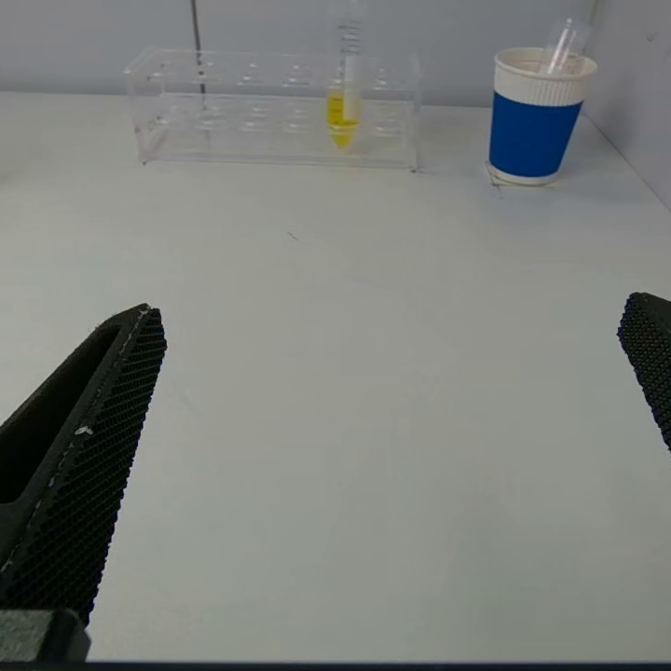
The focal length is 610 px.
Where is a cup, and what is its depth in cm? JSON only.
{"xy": [538, 94], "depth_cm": 44.8}
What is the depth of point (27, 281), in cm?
37.2
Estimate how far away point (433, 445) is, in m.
0.282
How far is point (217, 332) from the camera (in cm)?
34.2
